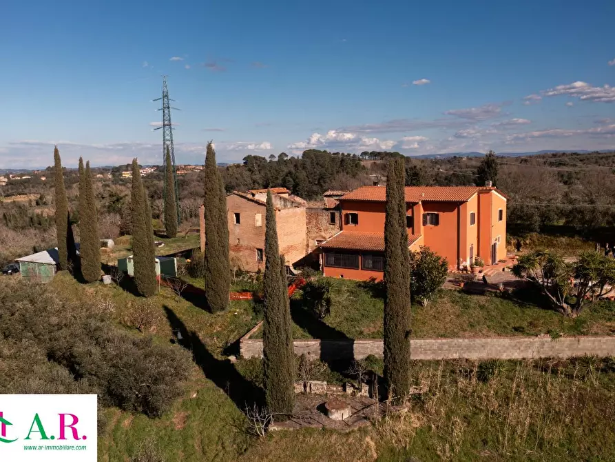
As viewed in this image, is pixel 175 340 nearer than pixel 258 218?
Yes

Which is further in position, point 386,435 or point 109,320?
point 109,320

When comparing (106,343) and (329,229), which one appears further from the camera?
(329,229)

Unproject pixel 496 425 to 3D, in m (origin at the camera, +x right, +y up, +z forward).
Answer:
(6.21, -6.38, 14.59)

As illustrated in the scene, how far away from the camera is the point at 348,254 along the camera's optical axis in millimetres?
26969

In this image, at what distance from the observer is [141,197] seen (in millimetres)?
25969

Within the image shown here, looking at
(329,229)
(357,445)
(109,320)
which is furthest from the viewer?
(329,229)

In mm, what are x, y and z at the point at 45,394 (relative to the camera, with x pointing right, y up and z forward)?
(-6935, -4316, 11758)

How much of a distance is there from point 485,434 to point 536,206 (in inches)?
998

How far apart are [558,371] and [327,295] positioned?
402 inches

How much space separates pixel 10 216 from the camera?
52.1 meters

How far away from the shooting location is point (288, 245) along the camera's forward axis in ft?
99.8

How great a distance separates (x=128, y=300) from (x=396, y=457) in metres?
18.0

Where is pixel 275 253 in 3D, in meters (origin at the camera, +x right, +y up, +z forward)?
(-1.19, -0.83, 16.38)

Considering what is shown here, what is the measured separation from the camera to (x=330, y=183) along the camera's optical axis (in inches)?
2491

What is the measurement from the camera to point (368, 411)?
16.0 metres

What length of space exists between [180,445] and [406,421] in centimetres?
767

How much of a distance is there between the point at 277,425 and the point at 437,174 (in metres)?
52.2

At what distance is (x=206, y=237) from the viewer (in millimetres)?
23844

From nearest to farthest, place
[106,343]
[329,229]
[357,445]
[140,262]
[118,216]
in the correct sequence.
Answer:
[357,445]
[106,343]
[140,262]
[329,229]
[118,216]

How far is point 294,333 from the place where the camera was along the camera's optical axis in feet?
67.5

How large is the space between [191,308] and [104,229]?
26.5 metres

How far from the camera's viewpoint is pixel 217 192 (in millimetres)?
23781
